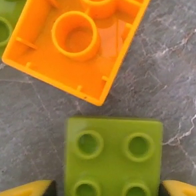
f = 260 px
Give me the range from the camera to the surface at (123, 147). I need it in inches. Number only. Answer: 3.3
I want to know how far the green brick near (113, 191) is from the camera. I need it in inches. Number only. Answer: 3.3
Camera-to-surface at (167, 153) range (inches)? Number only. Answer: 3.8
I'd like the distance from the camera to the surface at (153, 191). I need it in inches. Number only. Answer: 3.3
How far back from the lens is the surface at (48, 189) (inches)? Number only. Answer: 3.3
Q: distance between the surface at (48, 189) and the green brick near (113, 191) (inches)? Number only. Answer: 0.8
